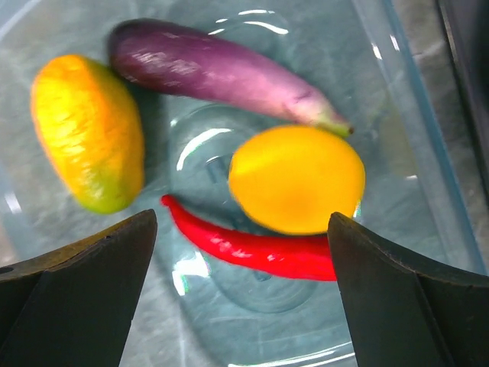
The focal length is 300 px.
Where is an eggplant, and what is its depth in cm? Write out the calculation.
Position in the image: (169, 57)
Endpoints: (108, 43), (323, 95)
Size in the image = √((323 - 108)² + (95 - 43)²) = 221 px
Real size ≈ 14.4 cm
Distance = focal length × real size / size in the image = 300 × 14.4 / 221 = 19.5 cm
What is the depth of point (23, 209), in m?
0.281
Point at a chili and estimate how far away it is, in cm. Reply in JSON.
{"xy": [294, 258], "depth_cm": 20.3}
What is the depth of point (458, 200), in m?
0.215
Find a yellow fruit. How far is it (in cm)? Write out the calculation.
Position in the image: (294, 175)
Endpoints: (231, 168), (362, 191)
Size in the image = √((362 - 231)² + (191 - 168)²) = 133 px
Real size ≈ 8.1 cm
Distance = focal length × real size / size in the image = 300 × 8.1 / 133 = 18.3 cm
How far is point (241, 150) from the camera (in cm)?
19.1
